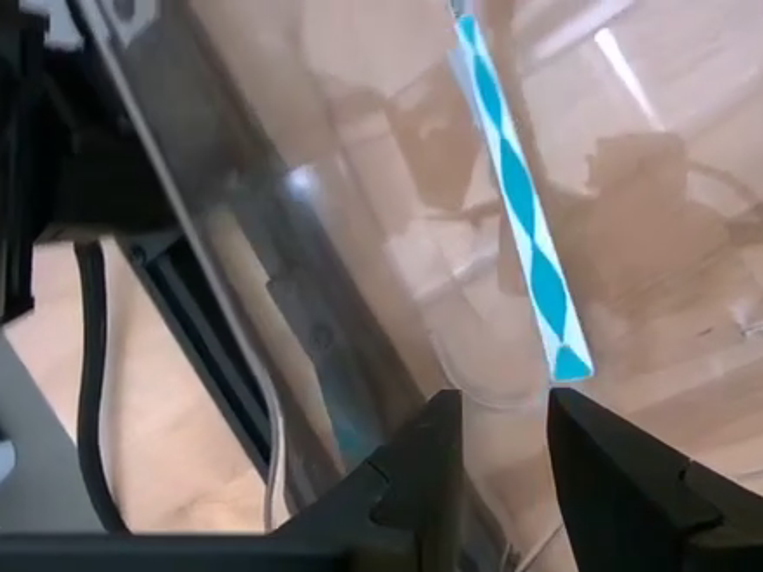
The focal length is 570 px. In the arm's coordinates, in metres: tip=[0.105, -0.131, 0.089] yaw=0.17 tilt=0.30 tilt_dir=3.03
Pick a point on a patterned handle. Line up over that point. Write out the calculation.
Patterned handle: at (555, 310)
Where the gripper would land: (556, 303)
Offset right in the image ≈ 0.001 m
Offset up in the image ≈ -0.002 m
Image right, in the arm's axes = (cos(yaw), sin(yaw)) = (cos(0.17), sin(0.17)) = (0.986, 0.169)
Image up, in the arm's axes = (-sin(yaw), cos(yaw)) = (-0.169, 0.986)
Move = offset right * image right + offset up * image up = 0.001 * (0.986, 0.169) + (-0.002) * (-0.169, 0.986) = (0.001, -0.002) m
New position = tip + move = (0.105, -0.131) + (0.001, -0.002) = (0.106, -0.133) m
Length of the move = sqrt(0.001^2 + (-0.002)^2) = 0.002 m
Already lined up (within 0.02 m)? 0.002 < 0.02, so yes
